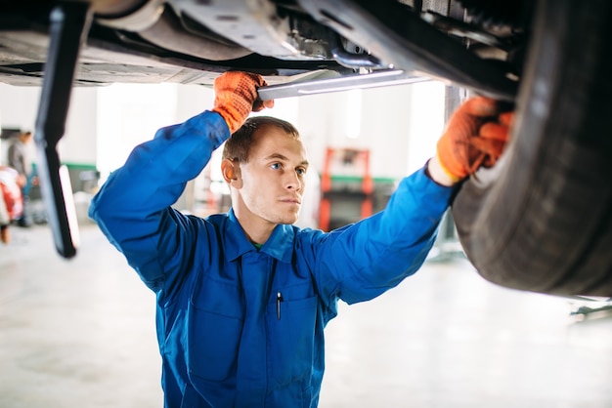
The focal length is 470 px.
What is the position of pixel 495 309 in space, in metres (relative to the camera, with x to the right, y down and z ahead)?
(1.35, 0.75, 3.31)

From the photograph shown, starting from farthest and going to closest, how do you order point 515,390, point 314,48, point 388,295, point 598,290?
point 388,295 > point 515,390 > point 314,48 > point 598,290

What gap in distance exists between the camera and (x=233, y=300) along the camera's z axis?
3.45 feet

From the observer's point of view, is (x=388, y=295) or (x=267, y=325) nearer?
(x=267, y=325)

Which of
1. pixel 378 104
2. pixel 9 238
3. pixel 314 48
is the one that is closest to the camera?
pixel 314 48

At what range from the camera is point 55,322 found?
2.75 meters

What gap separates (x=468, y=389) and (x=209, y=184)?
4.73 meters

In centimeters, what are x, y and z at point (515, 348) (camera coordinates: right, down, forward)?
(118, 82, 263)

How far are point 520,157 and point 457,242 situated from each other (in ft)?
16.0

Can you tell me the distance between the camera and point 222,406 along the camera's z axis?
102 cm

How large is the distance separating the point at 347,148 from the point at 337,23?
5443mm

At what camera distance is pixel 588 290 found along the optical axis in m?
0.63

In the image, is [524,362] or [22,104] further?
[22,104]

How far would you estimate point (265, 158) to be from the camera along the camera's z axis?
118 cm

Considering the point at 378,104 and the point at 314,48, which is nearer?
the point at 314,48

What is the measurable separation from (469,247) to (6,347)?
2.54 meters

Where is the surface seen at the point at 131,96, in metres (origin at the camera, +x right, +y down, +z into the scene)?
(-2.53, -1.57, 6.75)

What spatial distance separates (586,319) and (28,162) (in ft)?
18.6

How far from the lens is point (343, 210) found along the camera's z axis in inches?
236

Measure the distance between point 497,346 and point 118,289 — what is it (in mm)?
2620

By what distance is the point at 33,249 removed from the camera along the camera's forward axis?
470 centimetres

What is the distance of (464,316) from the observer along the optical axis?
3160mm

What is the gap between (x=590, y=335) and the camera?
2.85m
